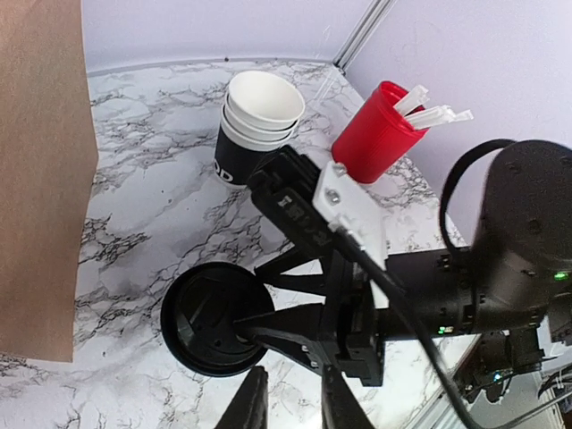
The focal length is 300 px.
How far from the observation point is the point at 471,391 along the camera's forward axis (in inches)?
15.45

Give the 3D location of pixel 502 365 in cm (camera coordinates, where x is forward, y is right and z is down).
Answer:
(38.9, 36.2, 24.8)

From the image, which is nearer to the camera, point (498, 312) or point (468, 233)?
point (498, 312)

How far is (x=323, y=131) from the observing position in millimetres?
550

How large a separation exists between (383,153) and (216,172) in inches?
10.15

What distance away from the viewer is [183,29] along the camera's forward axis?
1.496ft

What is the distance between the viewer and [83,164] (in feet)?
0.93

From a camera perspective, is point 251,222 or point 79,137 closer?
point 79,137

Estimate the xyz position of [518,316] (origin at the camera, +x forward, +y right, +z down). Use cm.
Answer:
(13.0, 12.7, 5.4)

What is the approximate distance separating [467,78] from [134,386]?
0.77 meters

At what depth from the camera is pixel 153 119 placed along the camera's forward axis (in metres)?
0.41

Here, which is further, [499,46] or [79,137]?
[499,46]

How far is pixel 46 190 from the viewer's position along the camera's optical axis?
0.20 meters

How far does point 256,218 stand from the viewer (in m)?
0.40

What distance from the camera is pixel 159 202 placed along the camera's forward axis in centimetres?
35.3

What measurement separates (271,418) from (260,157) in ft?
0.97

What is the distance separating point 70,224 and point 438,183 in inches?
27.89

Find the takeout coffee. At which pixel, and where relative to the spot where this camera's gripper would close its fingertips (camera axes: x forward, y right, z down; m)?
[214, 317], offset (0.108, -0.055, 0.016)
